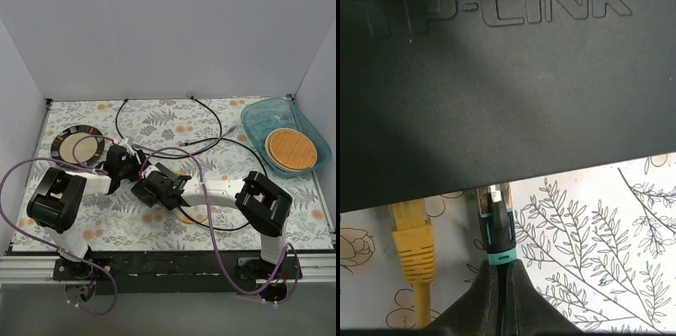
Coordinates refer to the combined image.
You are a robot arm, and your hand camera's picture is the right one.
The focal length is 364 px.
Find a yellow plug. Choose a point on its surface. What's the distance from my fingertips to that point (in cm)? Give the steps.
Where the fingertips would meet: at (504, 267), depth ≈ 14.9 cm
Yellow plug: at (413, 239), depth ≈ 11.9 cm
Ahead = object depth - fingertip depth = 11.9 - 14.9 = -3.0 cm
Right of the fingertips ≈ -2.9 cm
Down from the fingertips ≈ -1.3 cm
Straight-line distance = sqrt(ahead^2 + right^2 + down^2) = sqrt((-3.0)^2 + (-2.9)^2 + (-1.3)^2) = 4.4 cm
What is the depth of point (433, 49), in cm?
9.3
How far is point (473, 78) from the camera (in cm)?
9.9
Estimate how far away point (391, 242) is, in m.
0.14
